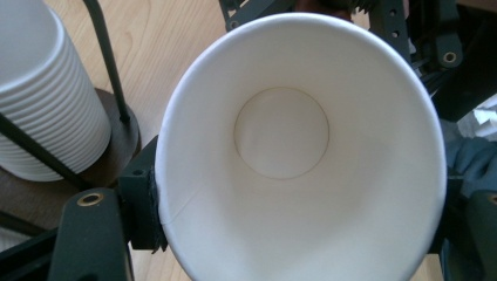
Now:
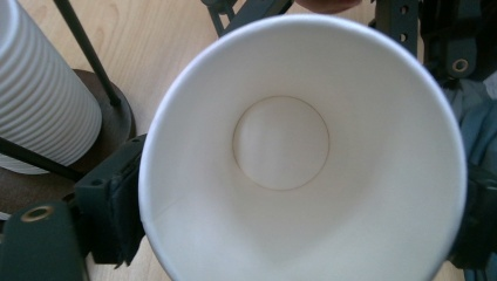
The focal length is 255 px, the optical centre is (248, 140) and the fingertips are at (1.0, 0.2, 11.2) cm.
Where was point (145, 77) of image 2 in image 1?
[153, 98]
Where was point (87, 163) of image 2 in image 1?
[94, 173]
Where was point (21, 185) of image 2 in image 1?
[26, 192]
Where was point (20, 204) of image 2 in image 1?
[24, 209]
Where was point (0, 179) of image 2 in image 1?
[6, 185]
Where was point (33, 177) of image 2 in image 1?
[39, 184]
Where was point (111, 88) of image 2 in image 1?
[124, 104]
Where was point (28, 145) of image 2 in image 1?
[50, 149]
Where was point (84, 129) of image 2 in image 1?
[97, 139]
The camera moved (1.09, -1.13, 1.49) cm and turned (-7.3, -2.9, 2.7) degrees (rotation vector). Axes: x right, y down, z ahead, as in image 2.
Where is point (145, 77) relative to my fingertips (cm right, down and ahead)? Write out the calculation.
Same point in image 1: (153, 98)
Lens distortion: small
With the camera's turn undone = (153, 98) rotated by (7.3, 2.9, -2.7) degrees = (162, 69)
Disparity in x = 162 − 145 = 17 px
Pixels from centre = 162 − 248 = -86 px
Depth = (focal length × move right − pixels from centre × move ahead) / disparity = (255 × 1.09 − (-86) × 1.49) / 17 = (277.95 − (-128.14)) / 17 = 406.09 / 17 = 23.9 cm
Right of the camera = (x − centre x) × depth / focal length = (145 − 248) × 23.9 / 255 = -9.7 cm
Down from the camera = (y − centre y) × depth / focal length = (77 − 140) × 23.9 / 255 = -5.9 cm
From the fingertips = (right, down, depth) − fingertips = (-9.7, -5.9, 23.9) − (1.0, 0.2, 11.2) = (-10.7, -6.1, 12.7) cm
Between the fingers? no
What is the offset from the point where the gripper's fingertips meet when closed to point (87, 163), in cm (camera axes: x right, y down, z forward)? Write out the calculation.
Same point in image 1: (94, 173)
Lens distortion: small
With the camera's turn undone = (94, 173) rotated by (7.3, 2.9, -2.7) degrees = (113, 146)
Disparity in x = 113 − 87 = 26 px
Pixels from centre = 113 − 248 = -135 px
Depth = (focal length × move right − pixels from centre × move ahead) / disparity = (255 × 1.09 − (-135) × 1.49) / 26 = (277.95 − (-201.15)) / 26 = 479.1 / 26 = 18.4 cm
Right of the camera = (x − centre x) × depth / focal length = (87 − 248) × 18.4 / 255 = -11.6 cm
Down from the camera = (y − centre y) × depth / focal length = (163 − 140) × 18.4 / 255 = 1.7 cm
From the fingertips = (right, down, depth) − fingertips = (-11.6, 1.7, 18.4) − (1.0, 0.2, 11.2) = (-12.6, 1.5, 7.2) cm
Between the fingers? no
